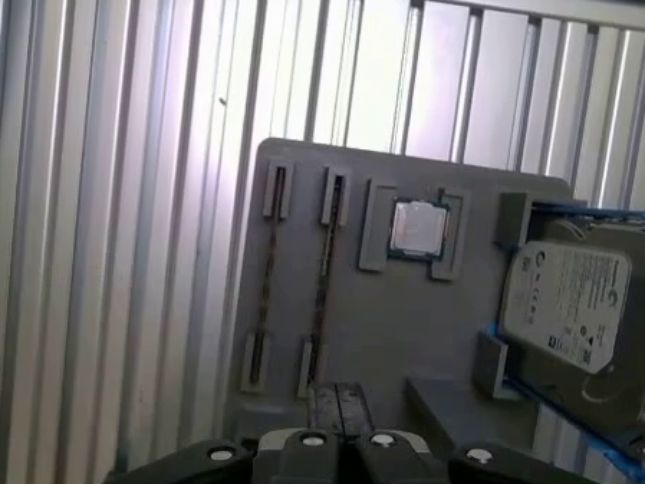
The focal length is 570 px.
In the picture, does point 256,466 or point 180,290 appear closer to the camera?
point 256,466

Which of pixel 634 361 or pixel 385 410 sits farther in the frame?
pixel 385 410

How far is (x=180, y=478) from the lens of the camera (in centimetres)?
9.9

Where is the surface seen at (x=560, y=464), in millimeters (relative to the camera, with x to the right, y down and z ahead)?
(167, 157, 403)

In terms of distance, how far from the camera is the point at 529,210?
0.339m

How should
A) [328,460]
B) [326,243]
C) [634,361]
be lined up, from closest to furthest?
[328,460] < [634,361] < [326,243]

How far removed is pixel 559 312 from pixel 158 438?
0.867 feet

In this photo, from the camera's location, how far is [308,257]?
1.204ft

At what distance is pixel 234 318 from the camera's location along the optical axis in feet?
1.209

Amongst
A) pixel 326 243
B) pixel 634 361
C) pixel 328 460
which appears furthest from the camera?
pixel 326 243

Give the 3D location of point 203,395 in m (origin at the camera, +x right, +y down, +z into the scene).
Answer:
(-0.080, 0.103, 0.376)

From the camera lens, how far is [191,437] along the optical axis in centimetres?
37.6

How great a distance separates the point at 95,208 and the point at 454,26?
0.261 m

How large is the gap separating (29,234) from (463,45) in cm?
30.8

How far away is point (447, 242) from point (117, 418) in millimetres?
248

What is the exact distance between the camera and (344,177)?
346 millimetres

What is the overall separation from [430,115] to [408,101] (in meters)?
0.017

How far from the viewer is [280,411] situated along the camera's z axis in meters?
0.373

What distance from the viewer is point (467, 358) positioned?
0.383 metres

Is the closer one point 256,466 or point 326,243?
point 256,466

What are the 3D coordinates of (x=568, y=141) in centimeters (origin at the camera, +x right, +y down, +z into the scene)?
(16.3, -6.7, 38.5)

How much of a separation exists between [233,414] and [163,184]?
158 mm

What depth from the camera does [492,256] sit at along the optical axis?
37.8cm
